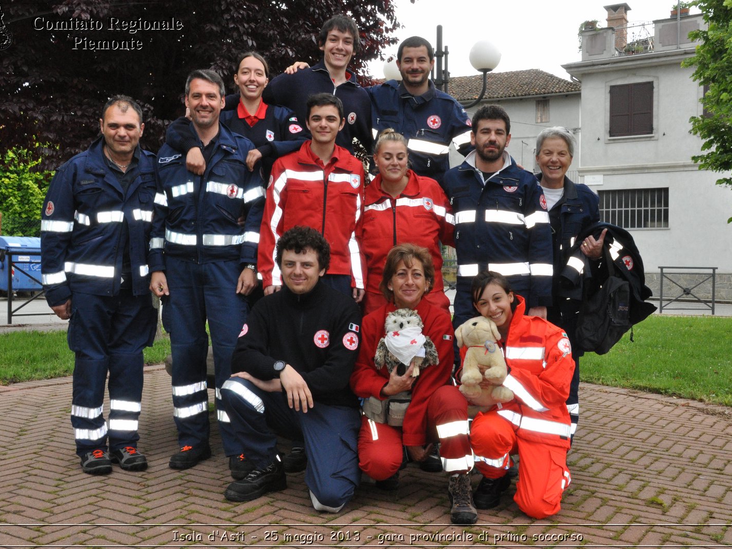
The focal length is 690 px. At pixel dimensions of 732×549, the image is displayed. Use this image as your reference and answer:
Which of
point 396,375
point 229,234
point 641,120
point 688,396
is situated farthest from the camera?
point 641,120

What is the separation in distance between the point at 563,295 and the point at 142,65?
617cm

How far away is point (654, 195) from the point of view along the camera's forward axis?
25.6m

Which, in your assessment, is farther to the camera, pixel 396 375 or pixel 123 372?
pixel 123 372

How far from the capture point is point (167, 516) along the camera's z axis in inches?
156

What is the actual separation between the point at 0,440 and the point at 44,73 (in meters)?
4.65

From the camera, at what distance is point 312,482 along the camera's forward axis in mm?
4108

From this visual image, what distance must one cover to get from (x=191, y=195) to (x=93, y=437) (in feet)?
6.08

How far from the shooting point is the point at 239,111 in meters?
5.47

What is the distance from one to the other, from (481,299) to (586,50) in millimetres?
25924

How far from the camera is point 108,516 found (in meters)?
3.96

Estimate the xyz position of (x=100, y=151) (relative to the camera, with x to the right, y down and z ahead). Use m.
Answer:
(-1.94, -0.91, 5.07)

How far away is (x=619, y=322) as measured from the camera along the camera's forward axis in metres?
4.87

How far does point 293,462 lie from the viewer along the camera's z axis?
16.2 feet

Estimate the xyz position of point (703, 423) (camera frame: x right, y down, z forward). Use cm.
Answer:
(315, 139, 633)

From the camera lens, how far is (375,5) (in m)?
9.73

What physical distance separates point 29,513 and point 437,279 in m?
2.90

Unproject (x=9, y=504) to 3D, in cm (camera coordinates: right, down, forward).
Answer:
(-214, 138, 416)

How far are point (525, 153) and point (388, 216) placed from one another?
3268 centimetres

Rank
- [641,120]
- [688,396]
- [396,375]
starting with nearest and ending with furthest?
[396,375] < [688,396] < [641,120]

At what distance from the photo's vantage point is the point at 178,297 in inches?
197

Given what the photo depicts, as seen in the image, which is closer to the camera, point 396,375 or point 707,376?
point 396,375

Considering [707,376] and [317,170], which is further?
[707,376]
